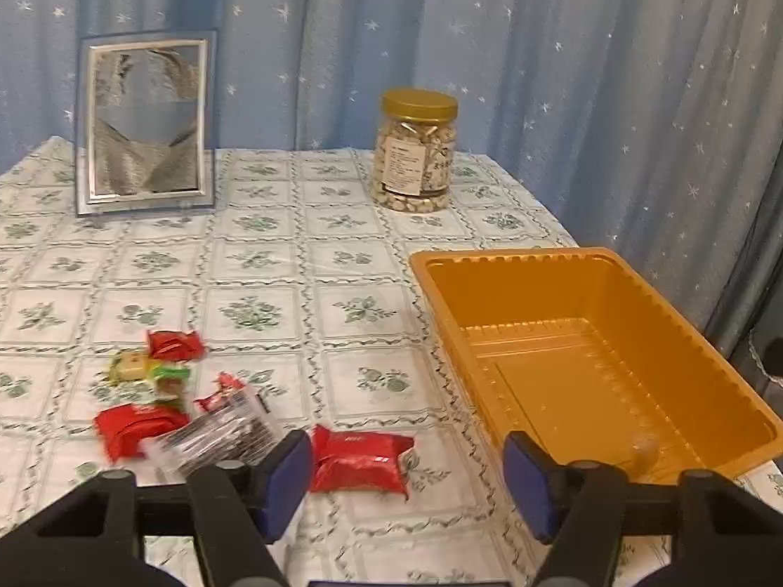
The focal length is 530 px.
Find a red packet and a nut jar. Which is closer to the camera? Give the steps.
Red packet: at (351, 460), depth ≈ 29.6 cm
Nut jar: at (413, 156), depth ≈ 60.2 cm
Comparison: 29.6 < 60.2
Closer: red packet
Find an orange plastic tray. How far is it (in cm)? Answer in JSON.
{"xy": [565, 349], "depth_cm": 45.7}
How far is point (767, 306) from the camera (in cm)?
116.3
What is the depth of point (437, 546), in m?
0.284
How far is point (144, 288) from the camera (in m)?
0.441
